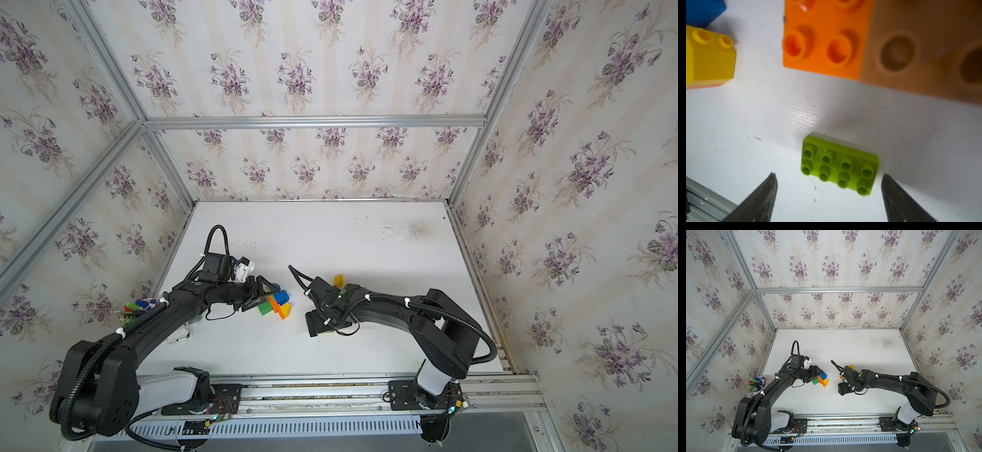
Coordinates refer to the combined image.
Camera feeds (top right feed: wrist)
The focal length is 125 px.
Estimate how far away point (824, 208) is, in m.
0.134
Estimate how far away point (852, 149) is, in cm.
10.5
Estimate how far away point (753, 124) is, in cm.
13.0
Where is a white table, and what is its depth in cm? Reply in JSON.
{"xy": [735, 125], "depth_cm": 13.8}
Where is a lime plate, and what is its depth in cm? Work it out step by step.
Pixel: (840, 169)
Edges: (802, 150), (875, 177)
Size in the image = √((875 - 802)² + (177 - 150)²) = 78 px
Actual size ≈ 6.1 cm
Depth = focal length × actual size / size in the image = 125 × 6.1 / 78 = 9.8 cm
